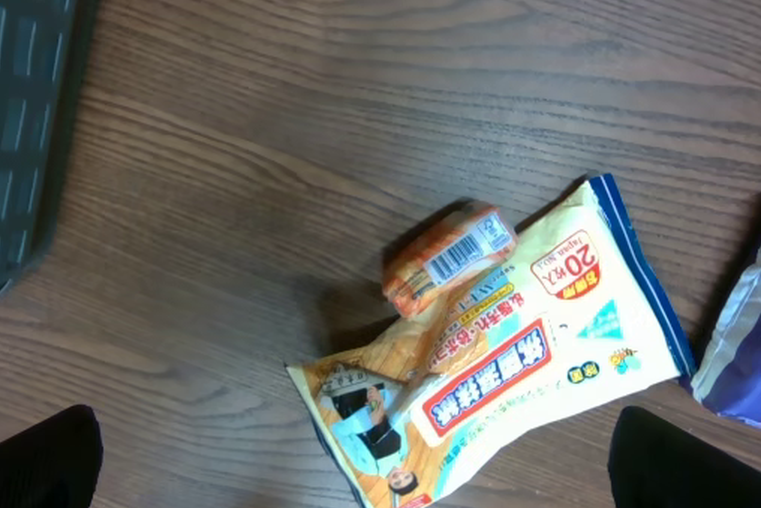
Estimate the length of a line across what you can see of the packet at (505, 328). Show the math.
Actual span ~ 21.6 cm
Edges: (316, 426), (644, 258)
Span in pixels = sqrt((644 - 316)**2 + (426 - 258)**2) = 369 px
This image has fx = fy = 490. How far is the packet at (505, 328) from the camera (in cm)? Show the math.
Depth = focal length * actual span / span in pixels = 490 * 21.6 / 369 = 28.7 cm
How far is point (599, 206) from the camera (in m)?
0.282
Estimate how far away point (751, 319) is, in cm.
27.0
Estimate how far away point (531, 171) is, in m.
0.293
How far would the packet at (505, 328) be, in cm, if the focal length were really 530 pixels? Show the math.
Depth = focal length * actual span / span in pixels = 530 * 21.6 / 369 = 31.0 cm
